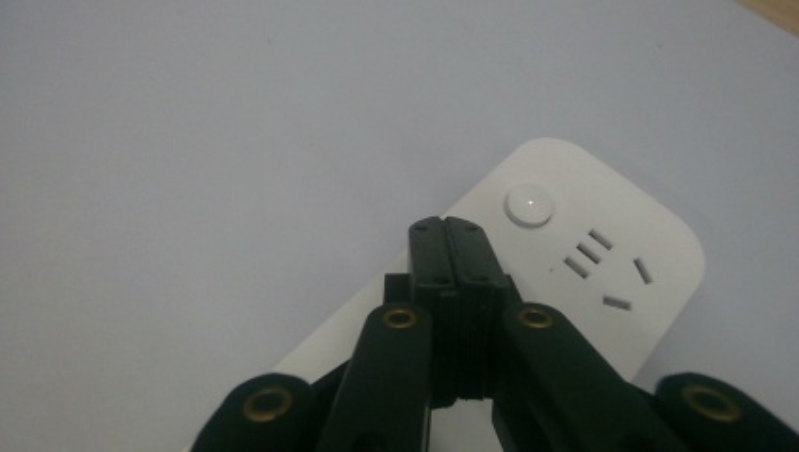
Depth estimate for the power strip, please. Give it in mm. A rough figure will do.
around 118 millimeters
Where along the depth axis is the round button, counting from the camera? Give it in mm. A rough figure will do.
around 124 millimeters
I'd like to know the width of the round button. Give it in mm. A rough figure will do.
around 14 millimeters
